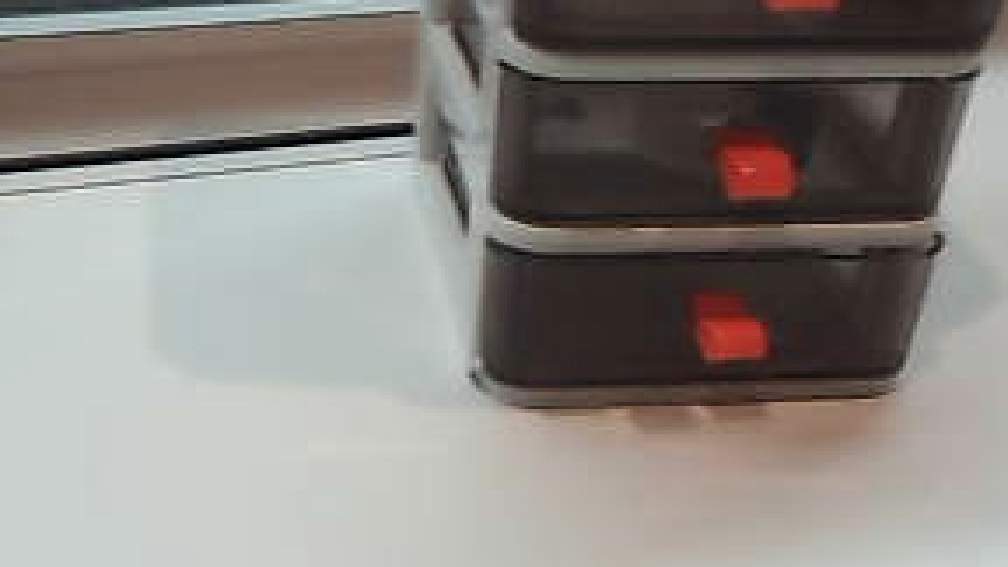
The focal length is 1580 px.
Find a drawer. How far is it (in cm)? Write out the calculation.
Position in the image: (806, 316)
Opposite edges: (480, 319), (914, 316)
Span in pixels = sqrt((914 - 480)**2 + (319 - 316)**2) = 434 px
True span ~ 12.7 cm
Depth = focal length * true span / span in pixels = 1580 * 12.7 / 434 = 46.2 cm
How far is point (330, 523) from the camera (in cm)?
40.6
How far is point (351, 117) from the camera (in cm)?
63.6
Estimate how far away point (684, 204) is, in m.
0.43
